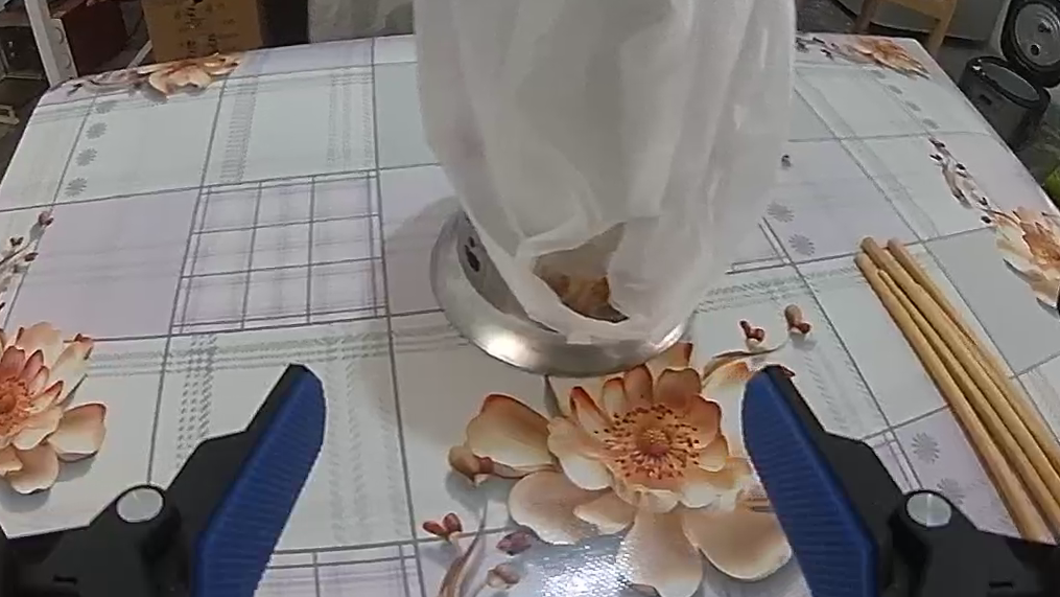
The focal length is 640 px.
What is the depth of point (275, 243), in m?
0.291
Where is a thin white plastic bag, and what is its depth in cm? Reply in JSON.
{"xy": [610, 76], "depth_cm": 16.2}
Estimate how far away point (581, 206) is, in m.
0.185
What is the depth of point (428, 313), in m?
0.266
